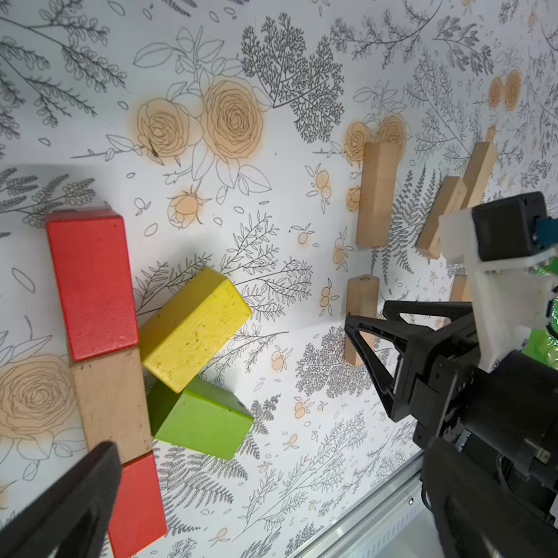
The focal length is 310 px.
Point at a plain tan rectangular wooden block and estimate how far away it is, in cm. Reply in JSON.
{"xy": [109, 384], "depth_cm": 14.7}
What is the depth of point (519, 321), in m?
0.19
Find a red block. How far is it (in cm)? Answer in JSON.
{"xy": [87, 235], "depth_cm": 12.9}
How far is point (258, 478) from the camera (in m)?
0.27
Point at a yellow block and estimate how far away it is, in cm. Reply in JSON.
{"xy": [202, 316], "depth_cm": 16.6}
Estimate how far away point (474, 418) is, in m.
0.20
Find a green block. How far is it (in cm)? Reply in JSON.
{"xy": [199, 419], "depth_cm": 18.1}
